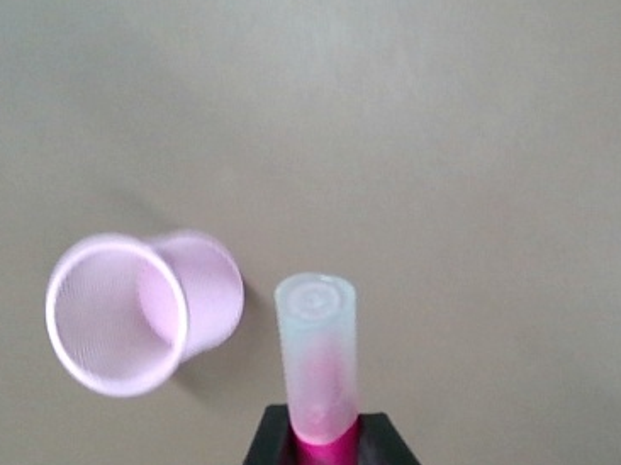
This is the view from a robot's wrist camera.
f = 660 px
longest extent of the pink cup: 4.8 inches
the pink cup width estimate: 3.4 inches
the pink marker near 318,306 to the pink cup near 136,306 straight line: 15.1 inches
more distant: the pink marker or the pink cup: The pink cup
